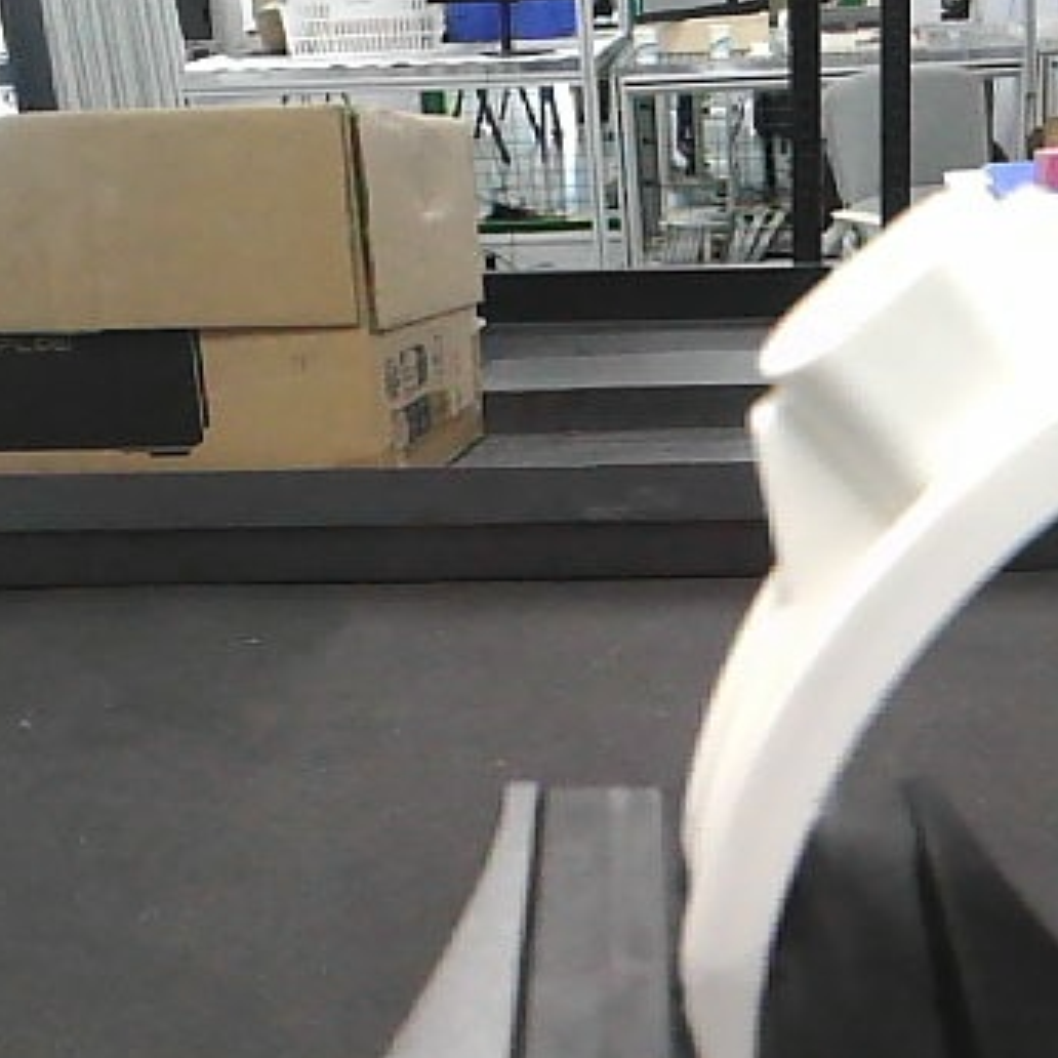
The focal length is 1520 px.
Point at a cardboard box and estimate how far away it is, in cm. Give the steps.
Position in the image: (238, 287)
Opposite edges: (103, 114), (109, 467)
Apparent size = √((109 - 103)² + (467 - 114)²) = 353 px
Actual size ≈ 21.6 cm
Depth = focal length · actual size / apparent size = 1520 · 21.6 / 353 = 93.0 cm
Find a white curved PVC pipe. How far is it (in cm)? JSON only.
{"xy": [1010, 349], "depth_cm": 8.4}
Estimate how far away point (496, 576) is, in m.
0.939
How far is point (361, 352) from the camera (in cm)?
92.6
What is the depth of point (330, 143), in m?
0.883
